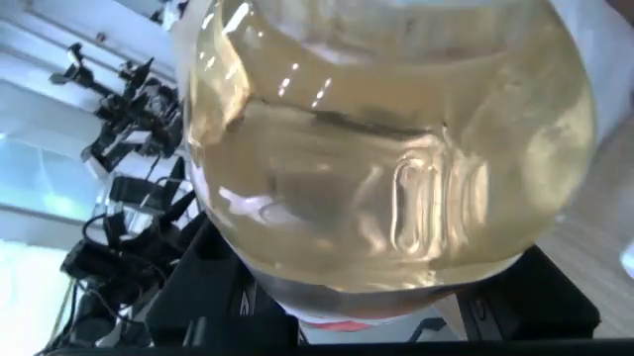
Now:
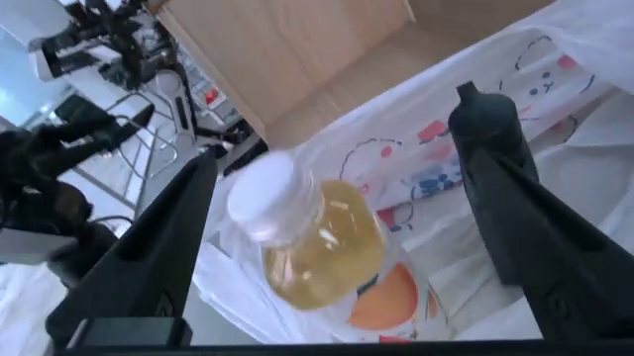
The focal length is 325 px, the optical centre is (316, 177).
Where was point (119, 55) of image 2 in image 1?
[149, 133]
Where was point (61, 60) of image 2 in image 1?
[108, 157]
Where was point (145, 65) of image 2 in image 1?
[170, 131]
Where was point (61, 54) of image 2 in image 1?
[106, 152]
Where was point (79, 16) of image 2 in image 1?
[108, 116]
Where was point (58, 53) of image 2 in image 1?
[104, 153]
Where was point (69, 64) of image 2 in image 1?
[116, 157]
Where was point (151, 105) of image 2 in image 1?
[180, 158]
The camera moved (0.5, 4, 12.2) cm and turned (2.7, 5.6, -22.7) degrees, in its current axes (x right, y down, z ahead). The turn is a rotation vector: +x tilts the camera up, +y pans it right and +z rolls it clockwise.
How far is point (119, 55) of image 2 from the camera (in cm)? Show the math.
Same point in image 1: (149, 133)
Lens distortion: small
With the camera's turn undone = (149, 133) rotated by (-2.7, -5.6, 22.7) degrees = (138, 76)
Parallax in y = 76 - 55 = 21 px
Pixels from centre = 76 - 177 = -101 px
Depth = (focal length · move down - pixels from centre · move ahead) / parallax = (325 · 4 - (-101) · 12.2) / 21 = (1300 - (-1232.2)) / 21 = 2532.2 / 21 = 120.6 cm
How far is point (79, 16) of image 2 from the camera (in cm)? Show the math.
Same point in image 1: (108, 116)
Lens distortion: small
With the camera's turn undone = (108, 116) rotated by (-2.7, -5.6, 22.7) degrees = (104, 42)
Parallax in y = 42 - 16 = 26 px
Pixels from centre = 42 - 177 = -135 px
Depth = (focal length · move down - pixels from centre · move ahead) / parallax = (325 · 4 - (-135) · 12.2) / 26 = (1300 - (-1647)) / 26 = 2947 / 26 = 113.3 cm
